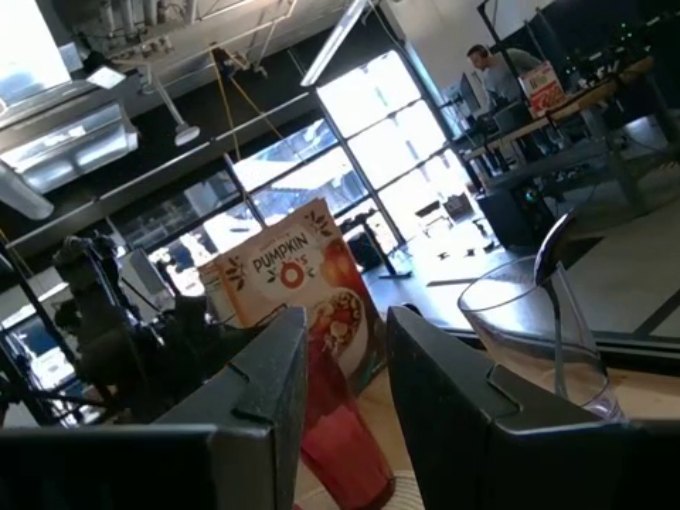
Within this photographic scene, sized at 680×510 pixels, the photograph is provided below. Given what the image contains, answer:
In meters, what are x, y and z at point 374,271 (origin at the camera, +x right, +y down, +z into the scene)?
(0.385, 0.182, 5.206)

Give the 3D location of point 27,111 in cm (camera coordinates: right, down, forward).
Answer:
(-224.7, -103.4, 321.4)

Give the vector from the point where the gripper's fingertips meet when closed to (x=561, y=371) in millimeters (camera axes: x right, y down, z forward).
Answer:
(158, 69, 238)

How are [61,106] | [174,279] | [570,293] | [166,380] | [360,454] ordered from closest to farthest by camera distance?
[570,293]
[360,454]
[166,380]
[61,106]
[174,279]

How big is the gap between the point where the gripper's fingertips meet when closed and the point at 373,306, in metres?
0.652

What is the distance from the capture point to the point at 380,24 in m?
4.887

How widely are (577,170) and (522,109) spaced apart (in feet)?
2.252

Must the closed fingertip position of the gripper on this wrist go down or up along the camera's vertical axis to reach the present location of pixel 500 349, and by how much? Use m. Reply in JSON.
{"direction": "down", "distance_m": 0.056}

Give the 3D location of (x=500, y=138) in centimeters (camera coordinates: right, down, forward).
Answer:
(129.5, -94.3, 377.2)

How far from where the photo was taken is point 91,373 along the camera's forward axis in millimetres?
479

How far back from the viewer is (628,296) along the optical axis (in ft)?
7.569

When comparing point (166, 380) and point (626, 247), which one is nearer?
point (166, 380)

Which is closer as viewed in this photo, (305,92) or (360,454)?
(360,454)

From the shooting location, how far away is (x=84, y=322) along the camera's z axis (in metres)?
0.516

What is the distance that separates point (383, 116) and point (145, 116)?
2.442m

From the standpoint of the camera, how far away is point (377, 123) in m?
5.011

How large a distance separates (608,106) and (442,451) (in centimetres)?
414.2

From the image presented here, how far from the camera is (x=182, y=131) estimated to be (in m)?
4.393

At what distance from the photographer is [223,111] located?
4658 mm

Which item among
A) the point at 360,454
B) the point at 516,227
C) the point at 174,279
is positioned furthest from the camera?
the point at 174,279

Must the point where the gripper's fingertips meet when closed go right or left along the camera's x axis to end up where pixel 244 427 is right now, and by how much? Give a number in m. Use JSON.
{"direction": "left", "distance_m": 0.018}

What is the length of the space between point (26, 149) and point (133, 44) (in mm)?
1190

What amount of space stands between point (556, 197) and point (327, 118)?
7.825 ft

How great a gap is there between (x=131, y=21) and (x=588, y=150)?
3269mm

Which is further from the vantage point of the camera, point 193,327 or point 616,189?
point 616,189

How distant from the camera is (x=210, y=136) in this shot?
4647 mm

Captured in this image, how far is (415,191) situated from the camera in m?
5.140
